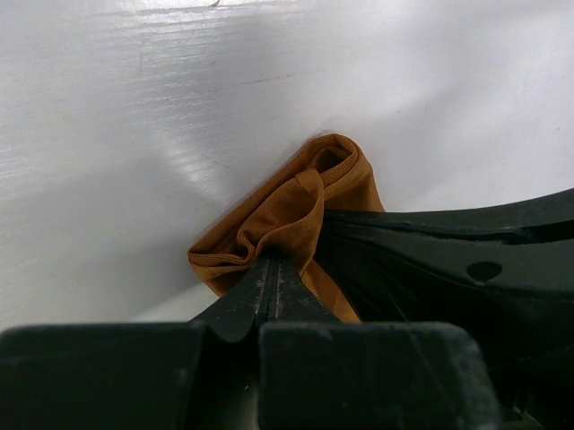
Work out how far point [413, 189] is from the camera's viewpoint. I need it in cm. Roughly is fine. 20 centimeters
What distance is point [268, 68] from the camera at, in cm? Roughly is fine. 12 centimeters
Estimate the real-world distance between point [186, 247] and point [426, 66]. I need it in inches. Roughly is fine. 5 inches
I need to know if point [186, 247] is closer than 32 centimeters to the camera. Yes
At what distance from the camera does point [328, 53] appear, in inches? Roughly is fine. 5 inches
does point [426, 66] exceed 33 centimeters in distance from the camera No
